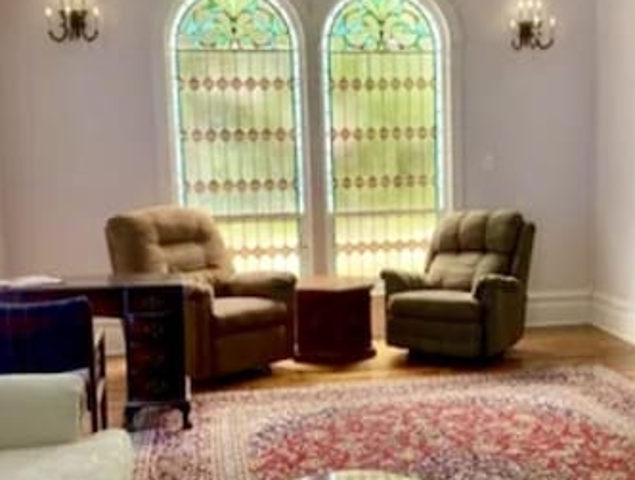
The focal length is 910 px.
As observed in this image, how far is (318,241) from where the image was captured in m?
6.76

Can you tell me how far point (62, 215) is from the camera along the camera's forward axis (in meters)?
6.43

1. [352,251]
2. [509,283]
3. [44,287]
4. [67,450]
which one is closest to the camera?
[67,450]

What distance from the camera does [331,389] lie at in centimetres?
528

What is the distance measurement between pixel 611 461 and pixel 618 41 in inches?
146

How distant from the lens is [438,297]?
5791 mm

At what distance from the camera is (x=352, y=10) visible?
669cm

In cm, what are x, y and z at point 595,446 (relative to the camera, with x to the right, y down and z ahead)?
(128, 95, 404)

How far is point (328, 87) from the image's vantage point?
667 cm

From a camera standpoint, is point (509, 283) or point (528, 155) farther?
point (528, 155)

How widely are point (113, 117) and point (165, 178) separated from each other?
53 centimetres

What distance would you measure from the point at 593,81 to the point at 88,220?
3.87 m

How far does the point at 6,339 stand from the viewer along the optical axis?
12.6 ft

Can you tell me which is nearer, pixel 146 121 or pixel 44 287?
pixel 44 287

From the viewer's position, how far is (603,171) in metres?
6.78

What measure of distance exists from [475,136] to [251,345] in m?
2.45

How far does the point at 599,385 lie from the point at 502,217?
56.4 inches

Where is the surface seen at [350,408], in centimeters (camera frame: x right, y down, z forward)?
(18, 90, 483)

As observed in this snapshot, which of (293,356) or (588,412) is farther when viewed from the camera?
(293,356)

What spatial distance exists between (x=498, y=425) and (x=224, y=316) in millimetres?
1804

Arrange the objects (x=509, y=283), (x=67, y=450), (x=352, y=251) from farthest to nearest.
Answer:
(x=352, y=251) > (x=509, y=283) > (x=67, y=450)

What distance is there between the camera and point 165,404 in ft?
15.4

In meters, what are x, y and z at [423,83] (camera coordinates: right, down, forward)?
(0.80, -1.17, 6.79)
